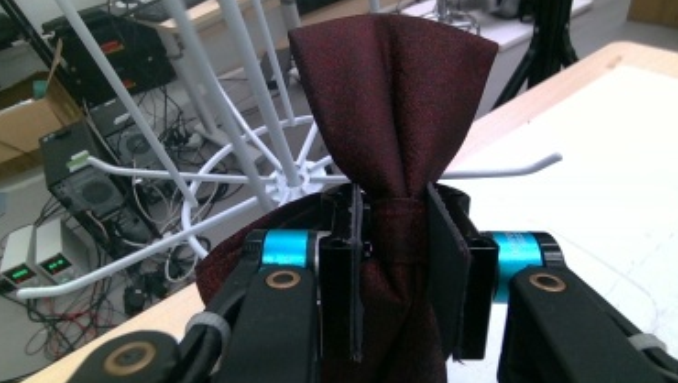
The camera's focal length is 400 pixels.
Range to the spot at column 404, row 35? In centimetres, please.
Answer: Approx. 10.0 centimetres.
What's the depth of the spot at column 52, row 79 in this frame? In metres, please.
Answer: Approx. 2.163 metres.
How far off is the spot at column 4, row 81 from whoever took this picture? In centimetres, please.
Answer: Approx. 234.1 centimetres.
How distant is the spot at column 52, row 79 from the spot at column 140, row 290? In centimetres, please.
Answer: Approx. 147.9 centimetres.
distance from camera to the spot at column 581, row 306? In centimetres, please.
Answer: Approx. 6.1 centimetres.
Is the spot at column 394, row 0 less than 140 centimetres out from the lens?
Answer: No.
